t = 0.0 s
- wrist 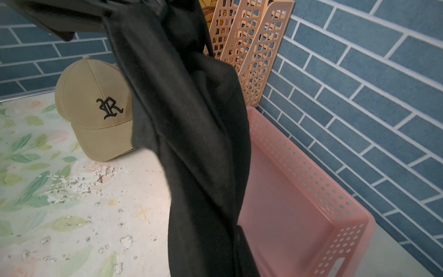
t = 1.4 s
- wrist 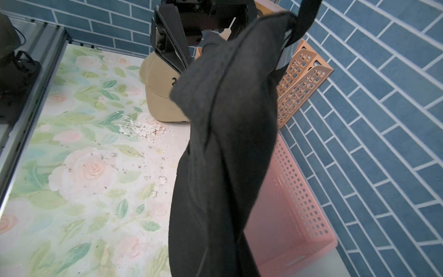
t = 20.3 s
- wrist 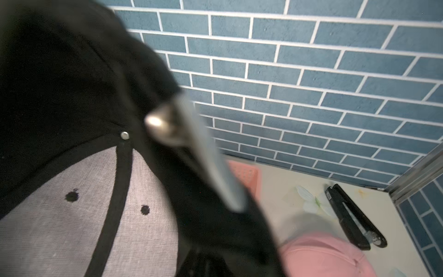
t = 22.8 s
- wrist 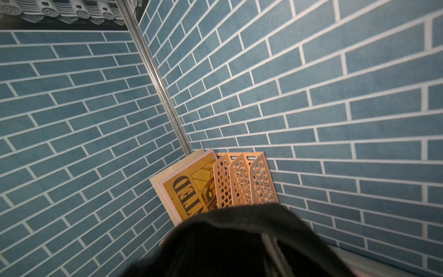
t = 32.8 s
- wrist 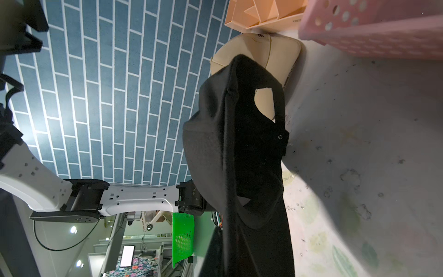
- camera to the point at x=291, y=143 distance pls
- 0.281 m
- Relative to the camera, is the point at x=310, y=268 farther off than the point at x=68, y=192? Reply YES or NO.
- NO
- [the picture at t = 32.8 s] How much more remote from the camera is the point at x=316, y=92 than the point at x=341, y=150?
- 0.046 m
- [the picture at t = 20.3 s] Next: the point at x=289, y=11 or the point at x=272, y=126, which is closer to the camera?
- the point at x=289, y=11
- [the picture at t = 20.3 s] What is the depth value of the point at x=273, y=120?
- 0.455 m
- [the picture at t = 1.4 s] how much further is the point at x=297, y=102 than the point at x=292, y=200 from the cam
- 0.087 m
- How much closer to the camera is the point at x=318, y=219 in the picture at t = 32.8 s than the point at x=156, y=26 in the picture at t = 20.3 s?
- 0.168 m
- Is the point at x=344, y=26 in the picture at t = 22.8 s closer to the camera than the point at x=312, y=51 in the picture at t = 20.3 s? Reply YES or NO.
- YES
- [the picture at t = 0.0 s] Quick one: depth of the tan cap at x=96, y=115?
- 0.355 m
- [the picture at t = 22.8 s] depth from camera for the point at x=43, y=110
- 0.459 m
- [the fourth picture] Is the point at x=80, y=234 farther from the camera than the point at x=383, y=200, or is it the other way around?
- the point at x=80, y=234
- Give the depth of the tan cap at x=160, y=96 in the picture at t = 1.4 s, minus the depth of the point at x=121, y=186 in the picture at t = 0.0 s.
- 0.164 m
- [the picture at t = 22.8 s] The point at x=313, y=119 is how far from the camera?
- 0.352 m
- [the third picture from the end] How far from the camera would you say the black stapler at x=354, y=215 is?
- 0.397 m
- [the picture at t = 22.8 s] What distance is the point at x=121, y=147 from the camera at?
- 0.590 m
